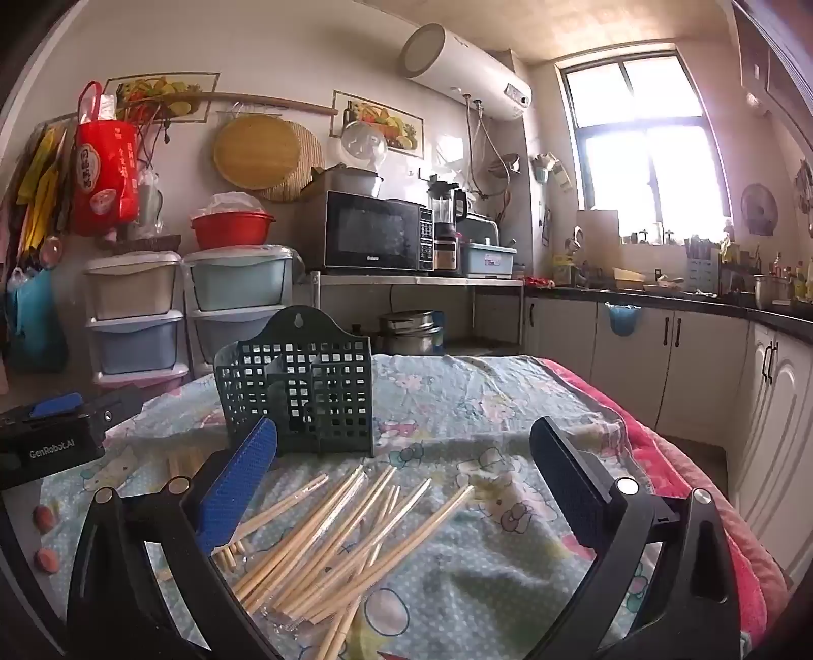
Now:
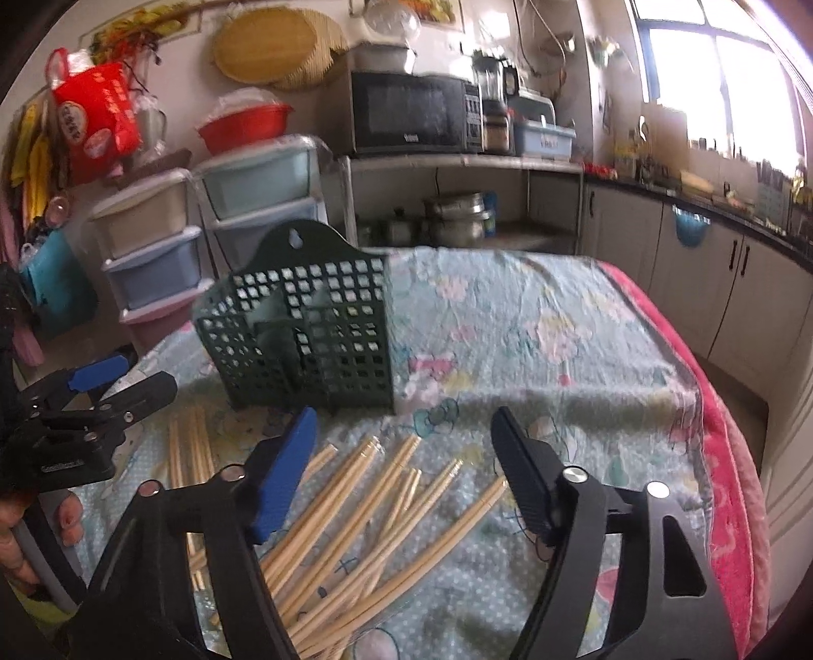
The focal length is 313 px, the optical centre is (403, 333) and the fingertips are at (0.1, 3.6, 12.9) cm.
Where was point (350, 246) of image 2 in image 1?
[341, 331]
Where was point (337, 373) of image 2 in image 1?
[328, 425]
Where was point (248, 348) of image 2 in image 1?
[257, 396]
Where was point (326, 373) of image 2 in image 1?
[319, 424]
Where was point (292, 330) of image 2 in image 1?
[287, 395]
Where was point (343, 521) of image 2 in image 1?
[339, 521]
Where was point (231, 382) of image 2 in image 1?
[233, 427]
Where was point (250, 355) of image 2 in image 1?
[256, 404]
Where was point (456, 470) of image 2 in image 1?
[427, 485]
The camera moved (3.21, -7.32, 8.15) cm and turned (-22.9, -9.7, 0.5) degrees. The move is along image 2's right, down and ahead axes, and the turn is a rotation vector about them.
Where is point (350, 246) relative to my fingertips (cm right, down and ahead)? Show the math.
Same point in image 1: (341, 331)
Lens distortion: small
Without the rotation = (341, 331) rotated by (22.9, 9.7, -0.5) degrees = (392, 200)
Parallax in y = 200 - 246 = -46 px
Pixels from centre = 200 - 333 = -133 px
Depth = (focal length · move down - pixels from centre · move ahead) / parallax = (313 · (-7.32) - (-133) · 8.15) / (-46) = (-2291.16 - (-1083.95)) / (-46) = -1207.21 / (-46) = 26.2 cm
Right of the camera ≈ -4.6 cm
Down from the camera ≈ -7.6 cm
Offset = (right, down, depth) - fingertips = (-4.6, -7.6, 26.2) - (0.1, 3.6, 12.9) = (-4.7, -11.2, 13.3) cm
Would closing now pinch that exact spot? no
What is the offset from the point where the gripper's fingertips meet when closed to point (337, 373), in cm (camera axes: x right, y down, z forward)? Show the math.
Same point in image 1: (328, 425)
Lens distortion: small
Without the rotation = (328, 425) rotated by (22.9, 9.7, -0.5) degrees = (385, 297)
Parallax in y = 297 - 373 = -76 px
Pixels from centre = 297 - 333 = -36 px
Depth = (focal length · move down - pixels from centre · move ahead) / parallax = (313 · (-7.32) - (-36) · 8.15) / (-76) = (-2291.16 - (-293.4)) / (-76) = -1997.76 / (-76) = 26.3 cm
Right of the camera ≈ -5.7 cm
Down from the camera ≈ 3.4 cm
Offset = (right, down, depth) - fingertips = (-5.7, 3.4, 26.3) - (0.1, 3.6, 12.9) = (-5.8, -0.2, 13.4) cm
Would closing now pinch that exact spot? no
